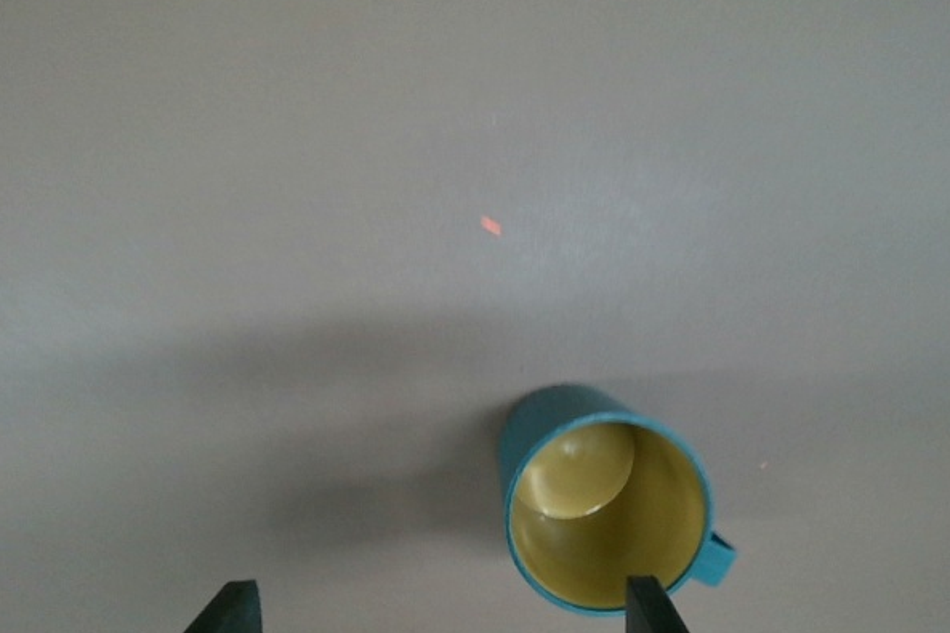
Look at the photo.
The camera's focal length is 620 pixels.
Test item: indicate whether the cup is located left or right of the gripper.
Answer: right
